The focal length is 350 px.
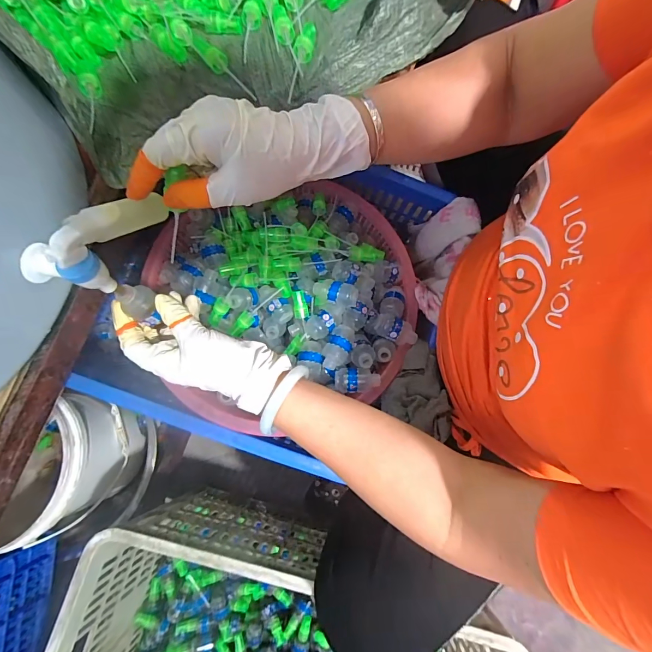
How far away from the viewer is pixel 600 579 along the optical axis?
0.604ft

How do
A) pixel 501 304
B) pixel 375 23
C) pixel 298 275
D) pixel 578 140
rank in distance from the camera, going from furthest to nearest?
pixel 298 275 → pixel 375 23 → pixel 501 304 → pixel 578 140

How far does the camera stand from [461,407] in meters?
0.40

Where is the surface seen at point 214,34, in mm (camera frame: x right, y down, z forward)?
(-115, -302, 366)

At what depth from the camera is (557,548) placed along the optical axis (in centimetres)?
20.5

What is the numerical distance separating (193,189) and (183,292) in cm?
21.8

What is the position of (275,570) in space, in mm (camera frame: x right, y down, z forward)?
(-68, 334, 491)

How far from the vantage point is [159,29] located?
0.35 meters

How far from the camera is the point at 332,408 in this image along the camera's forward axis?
1.041ft

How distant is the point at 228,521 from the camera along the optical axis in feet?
2.17

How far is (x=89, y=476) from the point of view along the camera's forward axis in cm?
68.7

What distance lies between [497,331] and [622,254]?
0.10 metres

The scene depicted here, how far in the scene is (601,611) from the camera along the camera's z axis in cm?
18.8

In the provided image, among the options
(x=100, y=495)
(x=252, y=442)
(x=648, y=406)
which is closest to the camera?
(x=648, y=406)

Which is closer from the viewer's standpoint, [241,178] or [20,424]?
[241,178]

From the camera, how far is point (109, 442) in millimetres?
718

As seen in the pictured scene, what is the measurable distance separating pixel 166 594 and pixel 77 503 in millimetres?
242

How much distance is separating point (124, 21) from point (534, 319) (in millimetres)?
476

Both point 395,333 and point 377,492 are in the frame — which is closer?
point 377,492

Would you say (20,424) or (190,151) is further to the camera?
(20,424)

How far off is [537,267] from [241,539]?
0.60 meters

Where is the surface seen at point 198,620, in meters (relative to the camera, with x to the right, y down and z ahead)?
(-0.239, 0.556, 0.683)

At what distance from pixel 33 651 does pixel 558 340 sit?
969mm
